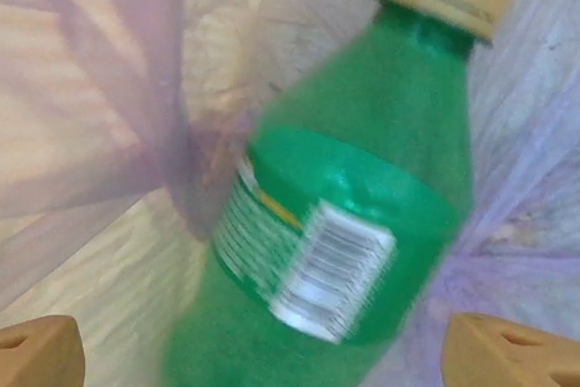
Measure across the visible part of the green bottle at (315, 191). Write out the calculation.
True size ≈ 5.5 cm
Edges: (246, 153), (438, 259)
Size in the image = √((438 - 246)² + (259 - 153)²) = 219 px
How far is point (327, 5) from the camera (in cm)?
17.3
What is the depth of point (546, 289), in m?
0.170
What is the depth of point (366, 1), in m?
0.170
